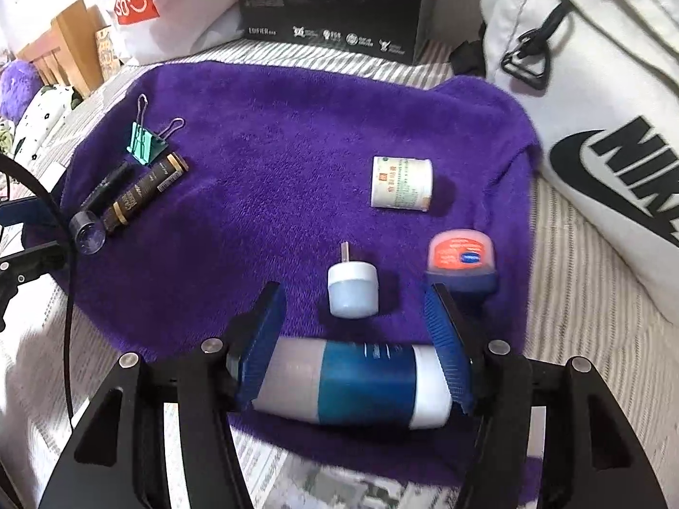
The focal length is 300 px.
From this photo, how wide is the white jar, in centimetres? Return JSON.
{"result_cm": 3.2}

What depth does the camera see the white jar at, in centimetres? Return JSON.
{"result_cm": 15.4}

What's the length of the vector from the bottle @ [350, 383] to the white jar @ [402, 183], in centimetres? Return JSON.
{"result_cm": 10.1}

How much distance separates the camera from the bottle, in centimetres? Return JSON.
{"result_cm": 9.3}

